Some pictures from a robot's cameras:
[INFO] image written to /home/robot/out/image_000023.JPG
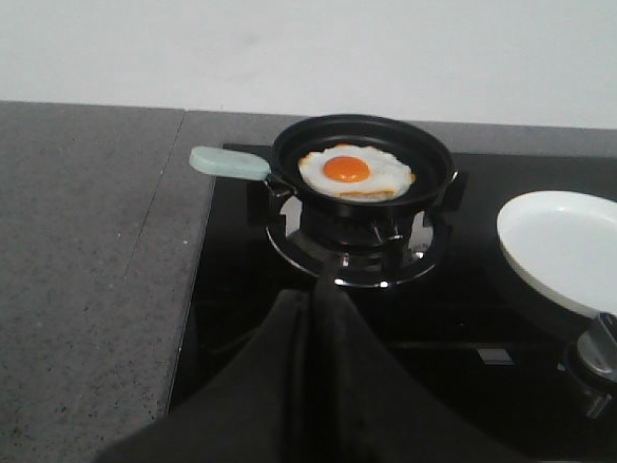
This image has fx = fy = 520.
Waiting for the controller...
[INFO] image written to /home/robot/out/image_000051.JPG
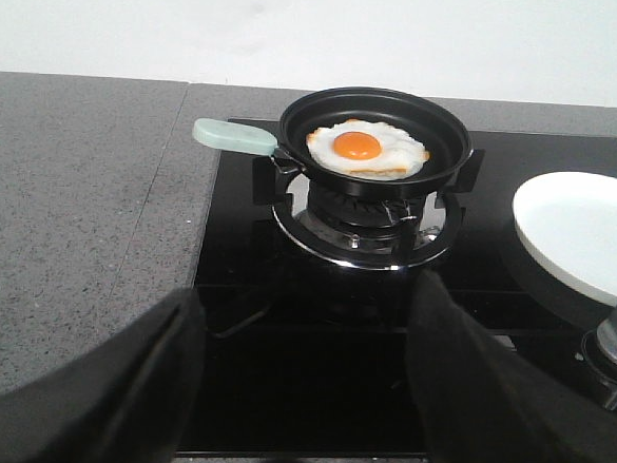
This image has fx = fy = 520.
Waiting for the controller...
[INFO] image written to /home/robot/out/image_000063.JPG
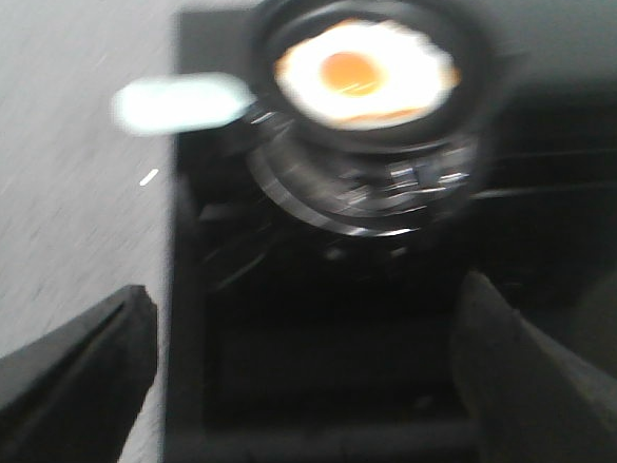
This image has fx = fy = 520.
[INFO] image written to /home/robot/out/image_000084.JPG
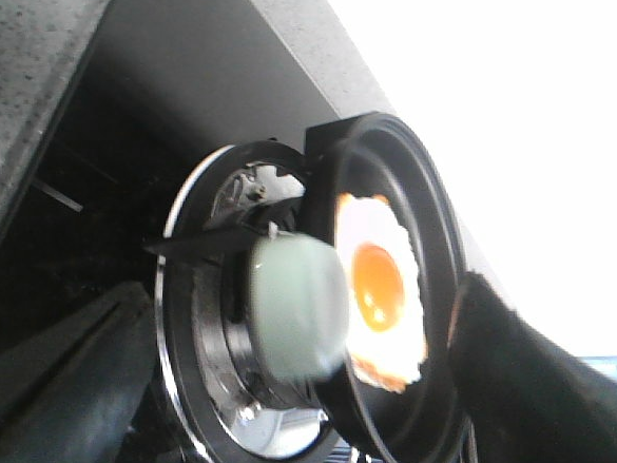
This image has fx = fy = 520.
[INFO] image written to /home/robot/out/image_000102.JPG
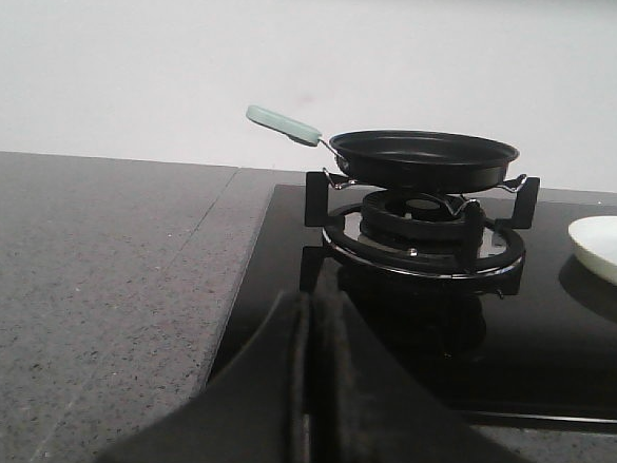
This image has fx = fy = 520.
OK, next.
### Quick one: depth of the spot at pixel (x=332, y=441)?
0.078 metres

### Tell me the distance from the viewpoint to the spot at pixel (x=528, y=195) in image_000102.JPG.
0.474 metres

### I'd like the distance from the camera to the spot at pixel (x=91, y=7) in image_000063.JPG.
0.465 metres

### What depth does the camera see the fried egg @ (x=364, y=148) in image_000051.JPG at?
0.437 metres

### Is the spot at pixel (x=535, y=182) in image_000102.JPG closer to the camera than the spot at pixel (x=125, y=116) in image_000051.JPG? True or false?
true

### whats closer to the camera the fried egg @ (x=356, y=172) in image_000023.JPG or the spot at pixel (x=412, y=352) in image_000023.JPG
the spot at pixel (x=412, y=352) in image_000023.JPG

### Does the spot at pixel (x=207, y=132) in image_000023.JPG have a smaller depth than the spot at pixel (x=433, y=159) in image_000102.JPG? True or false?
false

